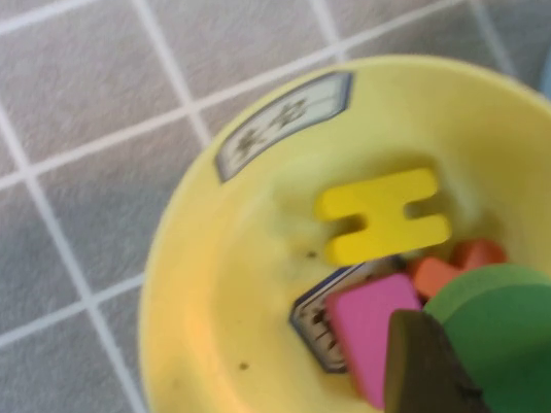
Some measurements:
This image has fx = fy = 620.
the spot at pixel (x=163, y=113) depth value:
18.1 centimeters
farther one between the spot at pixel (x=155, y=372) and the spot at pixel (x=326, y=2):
The spot at pixel (x=326, y=2)
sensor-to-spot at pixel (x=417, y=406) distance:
7.7 centimeters
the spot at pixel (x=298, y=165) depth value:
17.2 centimeters
